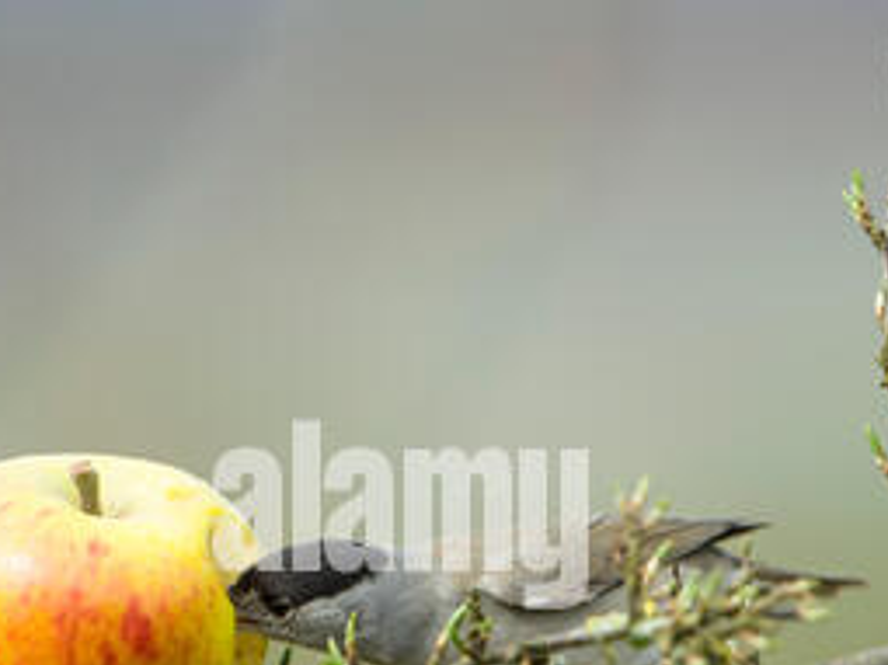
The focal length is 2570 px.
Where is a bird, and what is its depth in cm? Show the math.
Position in the image: (503, 597)
Opposite edges: (238, 611), (858, 583)
Span in the image = sqrt((858 - 238)^2 + (611 - 583)^2) = 621 px
Actual span ≈ 14.6 cm
Distance = focal length * actual span / span in the image = 2570 * 14.6 / 621 = 60.4 cm
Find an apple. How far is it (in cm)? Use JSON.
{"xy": [78, 635], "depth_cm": 52.4}
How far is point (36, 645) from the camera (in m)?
0.524
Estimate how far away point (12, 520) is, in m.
0.535
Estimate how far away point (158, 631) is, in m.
0.528
